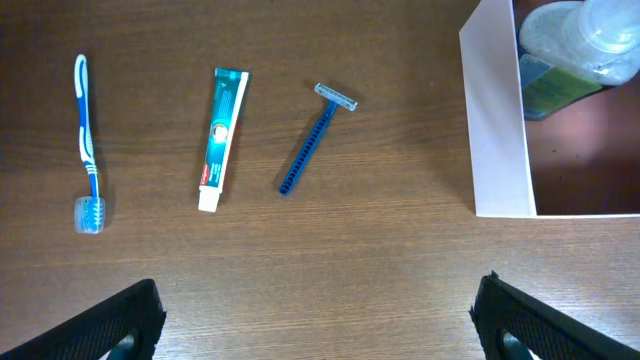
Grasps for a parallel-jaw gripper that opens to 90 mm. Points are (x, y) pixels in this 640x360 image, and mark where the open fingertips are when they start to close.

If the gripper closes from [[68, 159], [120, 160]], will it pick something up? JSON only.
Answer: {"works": true}

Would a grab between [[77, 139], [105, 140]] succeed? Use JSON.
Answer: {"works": true}

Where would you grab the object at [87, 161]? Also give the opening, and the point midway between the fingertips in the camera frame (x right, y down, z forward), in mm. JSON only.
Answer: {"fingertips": [[77, 144], [106, 142]], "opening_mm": 31, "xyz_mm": [-238, -39, 335]}

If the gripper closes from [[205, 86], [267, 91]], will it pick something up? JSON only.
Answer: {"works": false, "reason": "off_balance"}

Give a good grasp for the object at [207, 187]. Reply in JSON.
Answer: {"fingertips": [[202, 135], [244, 142]]}

